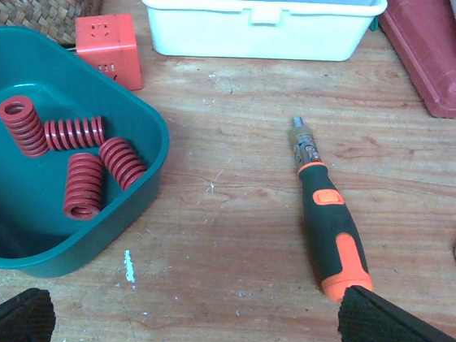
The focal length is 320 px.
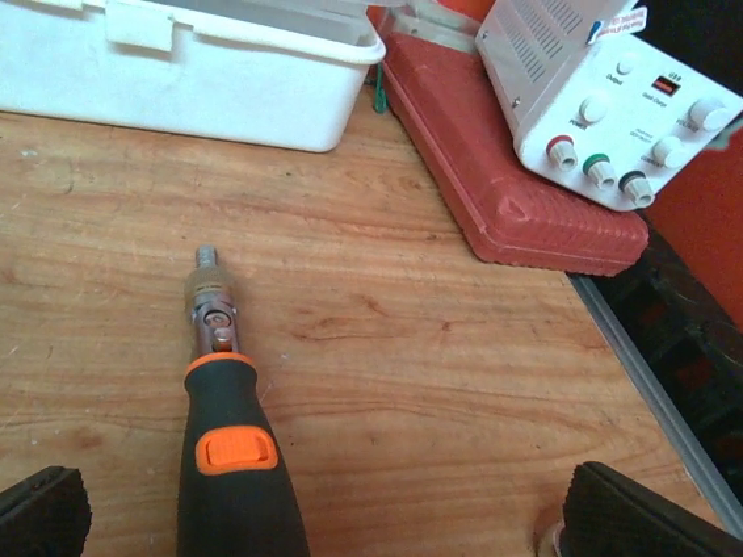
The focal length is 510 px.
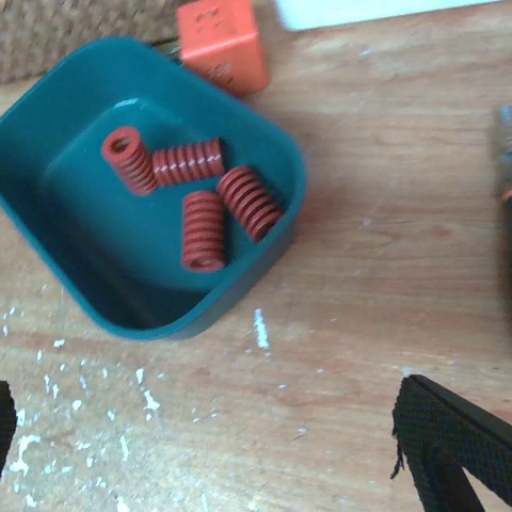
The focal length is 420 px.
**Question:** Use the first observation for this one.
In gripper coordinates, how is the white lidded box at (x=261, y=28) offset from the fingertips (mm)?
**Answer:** You'd move 70 mm to the right, 79 mm up and 332 mm forward.

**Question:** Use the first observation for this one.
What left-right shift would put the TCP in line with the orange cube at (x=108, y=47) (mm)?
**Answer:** 89 mm to the left, roughly.

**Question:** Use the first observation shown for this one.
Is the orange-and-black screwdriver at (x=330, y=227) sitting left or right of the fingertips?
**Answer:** Easy: right.

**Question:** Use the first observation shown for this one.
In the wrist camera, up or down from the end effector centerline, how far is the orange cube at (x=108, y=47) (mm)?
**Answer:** 62 mm up in the tool frame.

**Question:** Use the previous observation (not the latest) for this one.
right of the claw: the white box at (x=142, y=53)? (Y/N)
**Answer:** N

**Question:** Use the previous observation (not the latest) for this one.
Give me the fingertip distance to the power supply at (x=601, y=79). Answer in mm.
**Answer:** About 261 mm.

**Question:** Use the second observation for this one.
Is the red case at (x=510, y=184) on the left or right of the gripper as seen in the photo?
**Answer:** Right, no doubt.

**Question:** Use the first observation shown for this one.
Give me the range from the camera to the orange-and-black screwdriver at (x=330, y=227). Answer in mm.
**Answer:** Around 240 mm.

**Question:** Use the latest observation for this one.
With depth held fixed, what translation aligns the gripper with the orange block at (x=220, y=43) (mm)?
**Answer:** About 9 mm to the right and 74 mm up.

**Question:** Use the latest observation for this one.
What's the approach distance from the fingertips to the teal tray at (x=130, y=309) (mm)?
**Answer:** About 184 mm, forward only.

